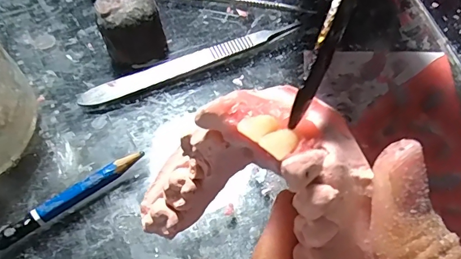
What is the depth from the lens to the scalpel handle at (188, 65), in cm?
21.0
